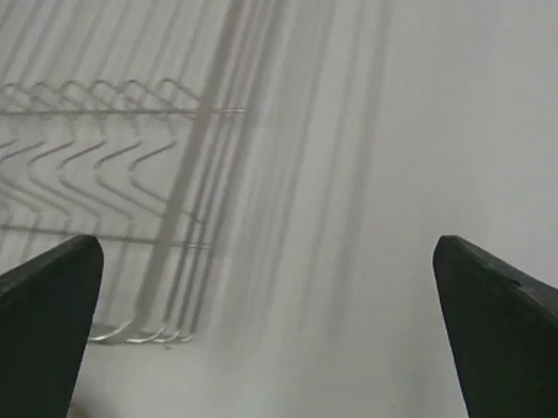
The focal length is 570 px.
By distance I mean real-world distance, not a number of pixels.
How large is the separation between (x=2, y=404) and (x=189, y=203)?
1.094 ft

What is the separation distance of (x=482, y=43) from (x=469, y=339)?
1.107ft

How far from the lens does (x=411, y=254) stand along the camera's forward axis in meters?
0.362

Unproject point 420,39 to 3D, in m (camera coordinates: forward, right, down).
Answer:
(0.427, 0.109, -0.131)

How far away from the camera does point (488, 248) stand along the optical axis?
13.72 inches

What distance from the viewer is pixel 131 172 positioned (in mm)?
461

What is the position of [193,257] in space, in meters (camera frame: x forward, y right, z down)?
(0.410, -0.061, 0.034)

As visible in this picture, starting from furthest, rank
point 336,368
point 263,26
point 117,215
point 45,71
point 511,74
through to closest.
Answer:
1. point 45,71
2. point 263,26
3. point 117,215
4. point 511,74
5. point 336,368

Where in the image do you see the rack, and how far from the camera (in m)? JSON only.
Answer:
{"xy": [108, 35], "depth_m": 0.551}

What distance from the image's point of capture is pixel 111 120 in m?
0.494

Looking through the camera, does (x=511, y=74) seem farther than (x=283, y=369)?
Yes

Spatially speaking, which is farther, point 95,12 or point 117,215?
point 95,12

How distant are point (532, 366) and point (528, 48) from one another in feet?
1.173

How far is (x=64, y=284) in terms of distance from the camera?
125 millimetres

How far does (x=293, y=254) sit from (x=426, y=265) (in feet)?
0.290

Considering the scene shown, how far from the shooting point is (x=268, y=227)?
40.3 centimetres

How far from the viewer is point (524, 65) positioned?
391 millimetres

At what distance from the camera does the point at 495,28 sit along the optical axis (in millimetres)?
411
